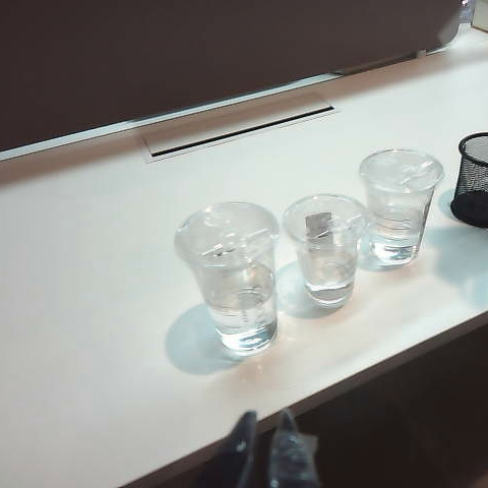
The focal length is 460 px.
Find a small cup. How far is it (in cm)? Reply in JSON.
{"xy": [325, 224], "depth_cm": 49.3}
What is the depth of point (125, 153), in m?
0.85
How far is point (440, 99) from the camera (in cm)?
95.8
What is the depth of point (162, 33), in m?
0.83
